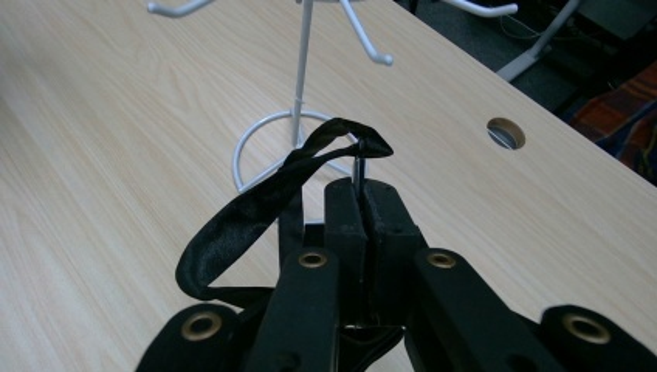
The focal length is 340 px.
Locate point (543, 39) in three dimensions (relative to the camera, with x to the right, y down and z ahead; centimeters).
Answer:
(93.9, -63.8, 145.8)

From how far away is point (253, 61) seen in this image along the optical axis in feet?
1.349

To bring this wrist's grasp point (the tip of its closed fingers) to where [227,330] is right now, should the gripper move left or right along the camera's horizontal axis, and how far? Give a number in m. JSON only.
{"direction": "left", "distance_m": 0.026}

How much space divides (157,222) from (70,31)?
0.279 meters

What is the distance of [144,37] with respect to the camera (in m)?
0.406

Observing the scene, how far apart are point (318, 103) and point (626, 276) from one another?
1.220 ft

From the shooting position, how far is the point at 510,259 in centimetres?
33.0

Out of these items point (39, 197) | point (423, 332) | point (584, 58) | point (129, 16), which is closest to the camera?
point (423, 332)

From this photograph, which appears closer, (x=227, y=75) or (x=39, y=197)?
(x=39, y=197)

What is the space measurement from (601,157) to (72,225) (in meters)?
0.582

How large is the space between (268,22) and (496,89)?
0.319 metres

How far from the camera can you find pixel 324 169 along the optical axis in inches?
13.67

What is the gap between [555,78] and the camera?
1.492 m

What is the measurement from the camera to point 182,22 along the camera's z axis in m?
0.428

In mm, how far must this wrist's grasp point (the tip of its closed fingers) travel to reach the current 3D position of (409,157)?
276

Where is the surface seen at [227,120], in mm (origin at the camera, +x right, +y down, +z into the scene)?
(-109, -71, 363)

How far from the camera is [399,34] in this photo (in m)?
0.478

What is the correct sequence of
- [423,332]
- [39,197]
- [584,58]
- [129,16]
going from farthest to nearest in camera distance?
[584,58] → [129,16] → [39,197] → [423,332]

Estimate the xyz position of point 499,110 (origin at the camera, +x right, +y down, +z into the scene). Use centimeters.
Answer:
(22.1, -9.6, 43.1)

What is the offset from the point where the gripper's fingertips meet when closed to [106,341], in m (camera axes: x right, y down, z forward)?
(-0.174, 0.110, 0.137)

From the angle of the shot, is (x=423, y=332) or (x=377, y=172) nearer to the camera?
(x=423, y=332)

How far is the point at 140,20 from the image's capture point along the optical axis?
0.418m

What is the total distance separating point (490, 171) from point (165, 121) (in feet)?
1.181

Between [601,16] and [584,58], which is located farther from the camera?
[584,58]

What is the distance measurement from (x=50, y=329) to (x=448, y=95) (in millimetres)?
462

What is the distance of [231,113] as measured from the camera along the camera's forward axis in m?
0.368

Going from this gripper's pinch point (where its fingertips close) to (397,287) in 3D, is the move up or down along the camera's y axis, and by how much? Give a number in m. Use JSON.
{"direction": "down", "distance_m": 0.017}
